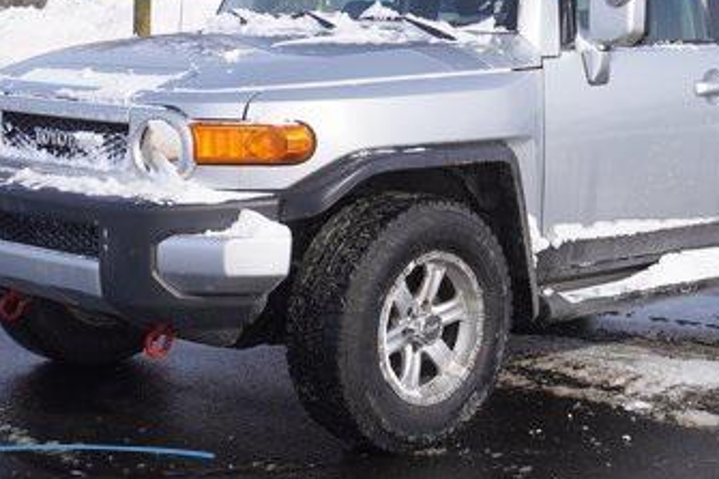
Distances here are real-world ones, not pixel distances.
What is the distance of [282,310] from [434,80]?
957 millimetres

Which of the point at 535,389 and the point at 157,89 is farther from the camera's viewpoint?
the point at 535,389

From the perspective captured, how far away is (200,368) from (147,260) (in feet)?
5.57

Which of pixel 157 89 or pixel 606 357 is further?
pixel 606 357

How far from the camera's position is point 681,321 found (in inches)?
288

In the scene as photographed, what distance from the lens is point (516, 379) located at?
19.8ft

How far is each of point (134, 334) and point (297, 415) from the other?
0.92m

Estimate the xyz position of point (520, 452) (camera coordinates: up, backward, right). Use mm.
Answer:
(-732, -5022, 556)

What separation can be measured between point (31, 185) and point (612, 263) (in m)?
2.28

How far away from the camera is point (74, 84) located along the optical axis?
16.4 ft

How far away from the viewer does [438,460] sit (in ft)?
16.2

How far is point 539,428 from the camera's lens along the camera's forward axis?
530cm

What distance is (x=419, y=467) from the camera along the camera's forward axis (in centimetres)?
485

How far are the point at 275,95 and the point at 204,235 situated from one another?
502mm

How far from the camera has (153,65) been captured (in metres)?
5.01

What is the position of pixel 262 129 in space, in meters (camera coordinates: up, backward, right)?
(0.35, -4.58, -0.31)

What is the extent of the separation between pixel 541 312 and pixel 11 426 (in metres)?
1.98

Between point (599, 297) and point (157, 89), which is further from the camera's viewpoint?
point (599, 297)

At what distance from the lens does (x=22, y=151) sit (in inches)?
204

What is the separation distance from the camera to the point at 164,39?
5722 mm

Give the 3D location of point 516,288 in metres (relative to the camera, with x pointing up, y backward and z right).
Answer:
(-0.19, -5.45, 0.59)
